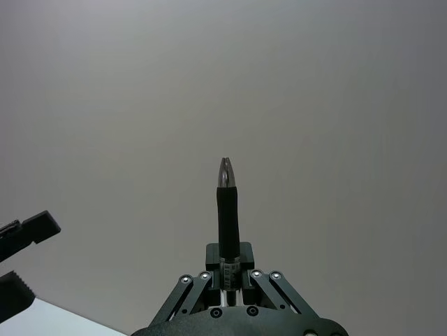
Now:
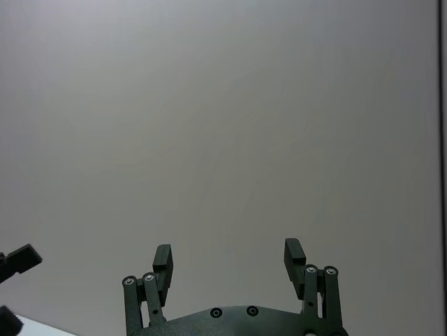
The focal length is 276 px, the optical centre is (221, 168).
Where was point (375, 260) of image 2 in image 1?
[442, 249]
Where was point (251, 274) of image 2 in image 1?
[287, 262]
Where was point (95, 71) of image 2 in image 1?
[119, 46]
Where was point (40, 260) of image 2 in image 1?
[59, 230]
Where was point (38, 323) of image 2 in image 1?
[58, 308]
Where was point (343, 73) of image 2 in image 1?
[406, 29]
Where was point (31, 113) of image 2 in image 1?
[54, 94]
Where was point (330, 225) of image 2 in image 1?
[384, 207]
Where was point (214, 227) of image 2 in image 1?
[246, 210]
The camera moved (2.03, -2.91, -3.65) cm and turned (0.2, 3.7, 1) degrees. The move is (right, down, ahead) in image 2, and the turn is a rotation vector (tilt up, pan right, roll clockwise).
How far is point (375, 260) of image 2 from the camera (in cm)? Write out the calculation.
Same point in image 1: (442, 249)
Lens distortion: small
With the camera's turn undone = (442, 249) rotated by (-0.2, -3.7, -1) degrees = (416, 243)
Shift in x = 416 - 375 = 41 px
Pixels from centre = 416 - 221 = 195 px
Depth = (focal length * move right - pixels from centre * move ahead) / shift = (276 * 2.03 - 195 * (-3.65)) / 41 = (560.28 - (-711.75)) / 41 = 1272.03 / 41 = 31.0 cm
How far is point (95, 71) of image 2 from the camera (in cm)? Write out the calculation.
Same point in image 1: (119, 46)
Lens distortion: small
With the camera's turn undone = (119, 46) rotated by (-0.2, -3.7, -1) degrees = (96, 46)
Shift in y = 46 - 71 = -25 px
Pixels from centre = 46 - 168 = -122 px
Depth = (focal length * move down - pixels from centre * move ahead) / shift = (276 * (-2.91) - (-122) * (-3.65)) / (-25) = (-803.16 - 445.3) / (-25) = -1248.46 / (-25) = 49.9 cm
